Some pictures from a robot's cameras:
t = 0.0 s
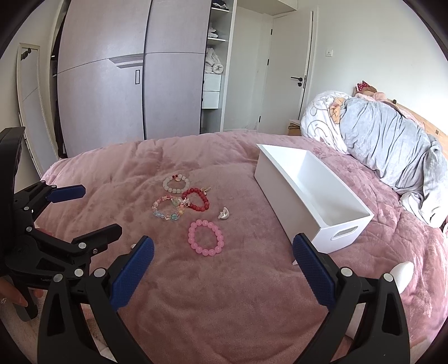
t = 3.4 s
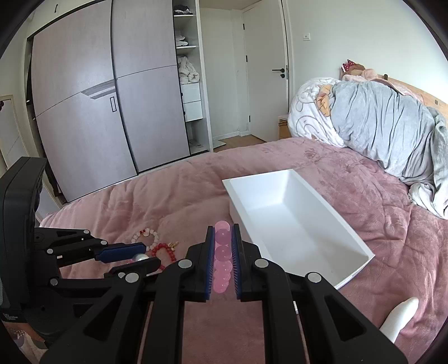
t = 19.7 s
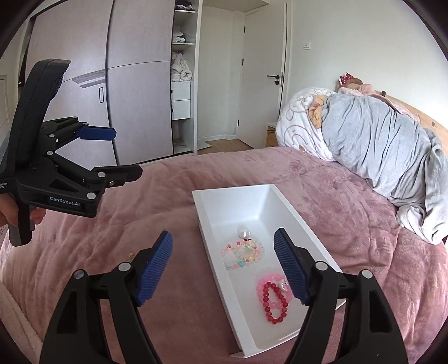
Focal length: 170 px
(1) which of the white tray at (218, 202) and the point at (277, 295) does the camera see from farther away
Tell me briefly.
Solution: Looks like the white tray at (218, 202).
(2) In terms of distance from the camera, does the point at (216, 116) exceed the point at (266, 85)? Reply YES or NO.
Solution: YES
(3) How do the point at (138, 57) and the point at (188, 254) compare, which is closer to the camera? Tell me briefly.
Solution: The point at (188, 254) is nearer the lens.
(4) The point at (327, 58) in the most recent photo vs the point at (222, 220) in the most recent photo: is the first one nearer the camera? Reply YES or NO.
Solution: NO
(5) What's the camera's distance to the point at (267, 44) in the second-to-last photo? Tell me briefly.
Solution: The camera is 149 cm from the point at (267, 44) in the second-to-last photo.
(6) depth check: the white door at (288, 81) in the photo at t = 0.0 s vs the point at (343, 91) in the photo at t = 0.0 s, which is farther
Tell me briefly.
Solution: The white door at (288, 81) in the photo at t = 0.0 s is the farther one.
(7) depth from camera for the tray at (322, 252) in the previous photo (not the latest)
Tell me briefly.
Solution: Around 31 cm.
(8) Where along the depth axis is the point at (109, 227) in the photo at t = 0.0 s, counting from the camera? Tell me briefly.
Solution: About 13 cm.
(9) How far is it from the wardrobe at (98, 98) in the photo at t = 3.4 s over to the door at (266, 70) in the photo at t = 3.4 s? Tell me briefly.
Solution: Roughly 188 cm.
